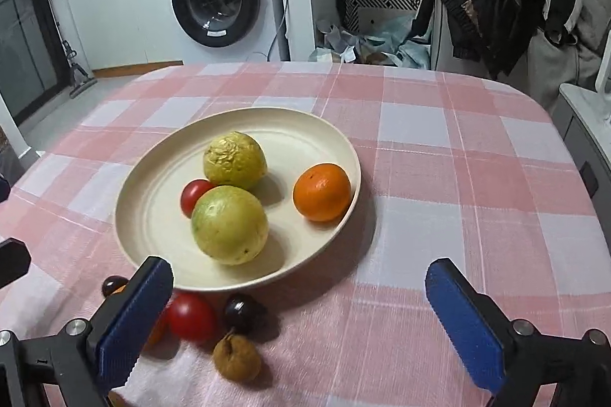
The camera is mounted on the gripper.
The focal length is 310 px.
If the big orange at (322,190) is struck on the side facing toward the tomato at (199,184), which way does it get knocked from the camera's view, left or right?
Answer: right
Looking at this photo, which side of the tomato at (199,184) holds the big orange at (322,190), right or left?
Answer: right
